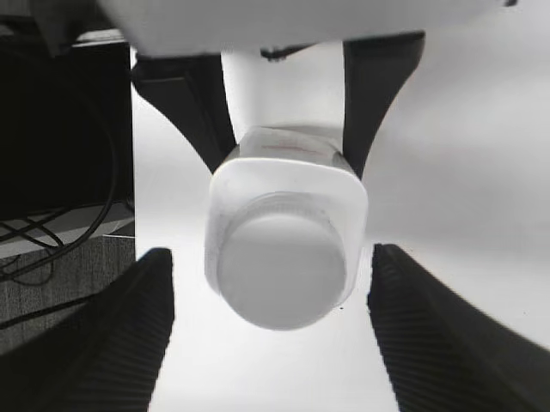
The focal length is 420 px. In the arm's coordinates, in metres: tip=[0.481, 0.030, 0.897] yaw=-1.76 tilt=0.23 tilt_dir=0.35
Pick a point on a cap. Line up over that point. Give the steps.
Cap: at (279, 269)
Going straight down, the gripper lands at: (273, 275)
Error right in the picture ≈ 0.002 m
Error up in the picture ≈ 0.002 m
Picture right, in the arm's axes = (cos(yaw), sin(yaw)) = (cos(-1.76), sin(-1.76)) = (-0.188, -0.982)
Picture up, in the arm's axes = (-sin(yaw), cos(yaw)) = (0.982, -0.188)
Move = error right × picture right + error up × picture up = 0.002 × (-0.188, -0.982) + 0.002 × (0.982, -0.188) = (0.002, -0.002) m
Goal = tip + move = (0.481, 0.030) + (0.002, -0.002) = (0.483, 0.028) m
Distance to move = √(0.002² + (-0.002)²) = 0.003 m
Lined up before moving (within 0.02 m)? 0.003 < 0.02, so yes
